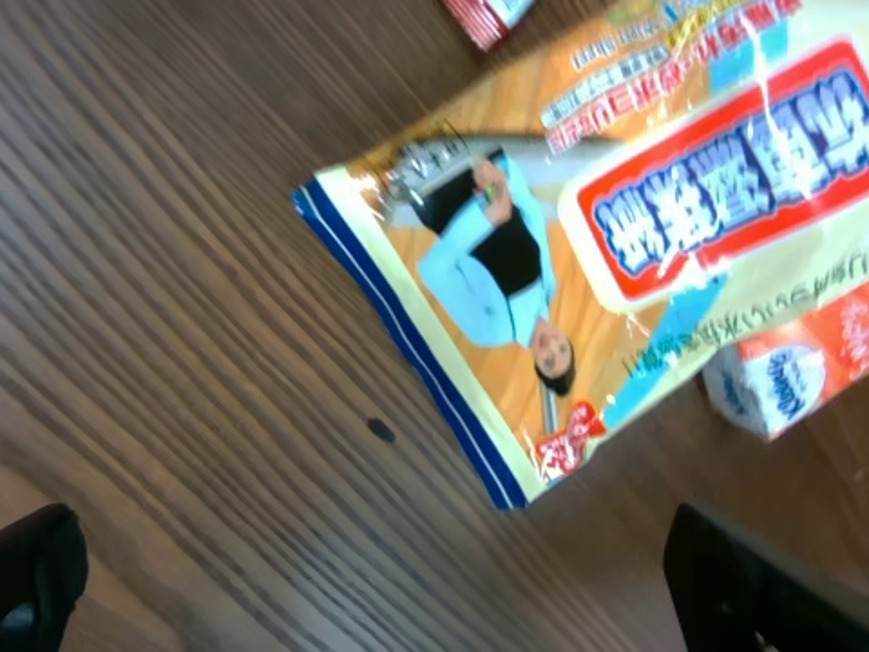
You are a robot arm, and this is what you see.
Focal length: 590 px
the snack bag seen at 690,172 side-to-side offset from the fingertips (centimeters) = 9.6 to the right
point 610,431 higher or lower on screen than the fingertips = higher
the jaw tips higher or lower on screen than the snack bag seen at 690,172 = lower
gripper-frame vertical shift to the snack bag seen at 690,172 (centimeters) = 3.6 up
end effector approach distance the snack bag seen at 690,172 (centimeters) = 10.9
